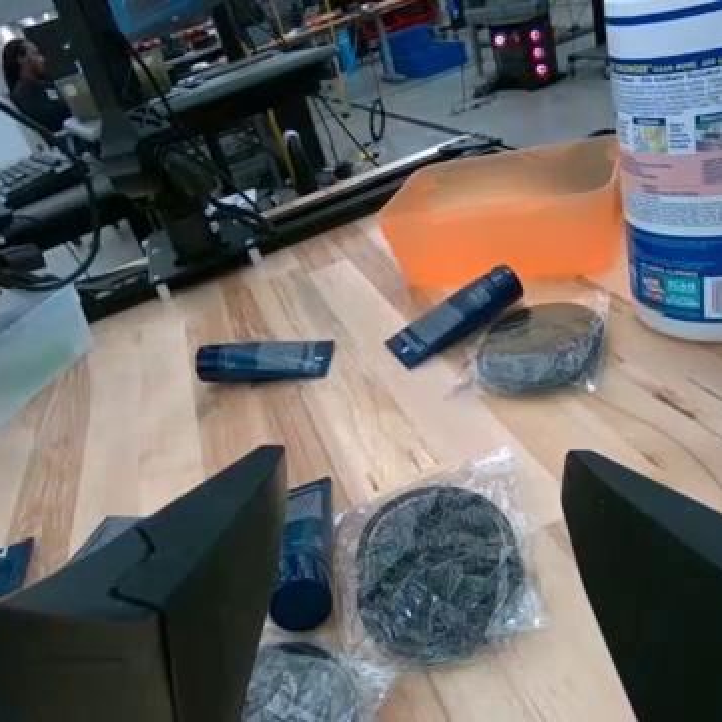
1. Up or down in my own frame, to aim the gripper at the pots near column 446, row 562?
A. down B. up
A.
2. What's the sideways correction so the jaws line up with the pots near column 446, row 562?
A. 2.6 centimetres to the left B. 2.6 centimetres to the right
B.
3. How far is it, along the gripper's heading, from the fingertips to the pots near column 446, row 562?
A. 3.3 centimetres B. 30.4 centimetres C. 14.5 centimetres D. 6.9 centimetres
C.
